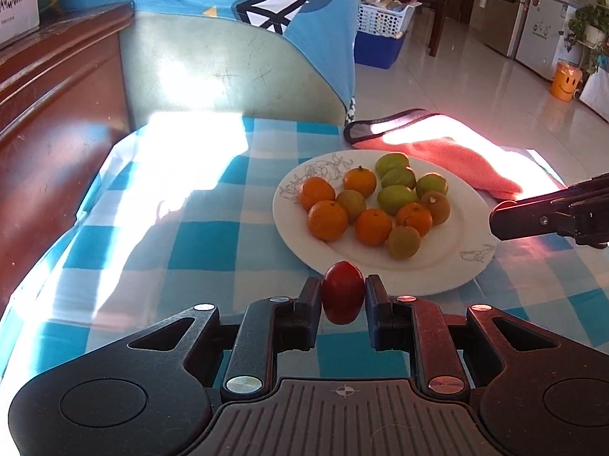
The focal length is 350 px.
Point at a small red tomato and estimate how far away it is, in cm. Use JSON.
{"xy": [344, 287], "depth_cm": 13.8}
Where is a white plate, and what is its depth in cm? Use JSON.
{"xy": [457, 250], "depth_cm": 27.8}
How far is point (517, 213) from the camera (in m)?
0.18
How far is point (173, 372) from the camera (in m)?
0.06
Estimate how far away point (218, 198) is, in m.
0.31
